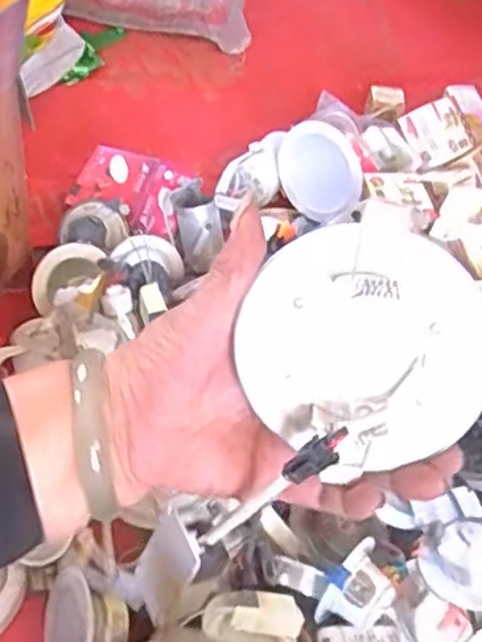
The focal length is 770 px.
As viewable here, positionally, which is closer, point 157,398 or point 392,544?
point 157,398

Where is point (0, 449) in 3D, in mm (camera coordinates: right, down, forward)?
(-100, 53, 320)

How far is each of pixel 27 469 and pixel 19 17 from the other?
46.4 cm

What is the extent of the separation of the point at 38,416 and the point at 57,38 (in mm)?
996

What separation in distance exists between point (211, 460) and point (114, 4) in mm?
1101

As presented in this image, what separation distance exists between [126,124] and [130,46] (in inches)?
7.42

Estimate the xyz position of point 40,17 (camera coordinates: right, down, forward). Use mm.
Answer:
(-339, -511, 1219)

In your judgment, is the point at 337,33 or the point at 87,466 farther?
the point at 337,33

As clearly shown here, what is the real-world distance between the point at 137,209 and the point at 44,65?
1.103 ft

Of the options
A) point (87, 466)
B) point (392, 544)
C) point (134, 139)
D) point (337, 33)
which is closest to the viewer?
point (87, 466)

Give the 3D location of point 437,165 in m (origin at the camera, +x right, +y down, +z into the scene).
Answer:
(0.274, -0.219, 1.078)

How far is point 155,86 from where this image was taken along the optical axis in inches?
48.44

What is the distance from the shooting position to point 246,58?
132.3 centimetres

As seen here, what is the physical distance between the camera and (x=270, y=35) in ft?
4.649

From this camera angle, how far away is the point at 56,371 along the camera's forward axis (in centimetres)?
34.3

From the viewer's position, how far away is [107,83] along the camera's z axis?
4.028 feet

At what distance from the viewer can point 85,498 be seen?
0.348 meters

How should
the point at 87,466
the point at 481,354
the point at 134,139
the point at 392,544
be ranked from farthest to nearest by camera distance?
1. the point at 134,139
2. the point at 392,544
3. the point at 87,466
4. the point at 481,354

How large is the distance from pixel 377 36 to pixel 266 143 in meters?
0.543

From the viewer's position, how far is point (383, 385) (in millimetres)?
318

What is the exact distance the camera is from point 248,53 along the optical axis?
52.12 inches

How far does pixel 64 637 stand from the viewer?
2.520 ft

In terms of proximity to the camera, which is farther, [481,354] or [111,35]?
[111,35]
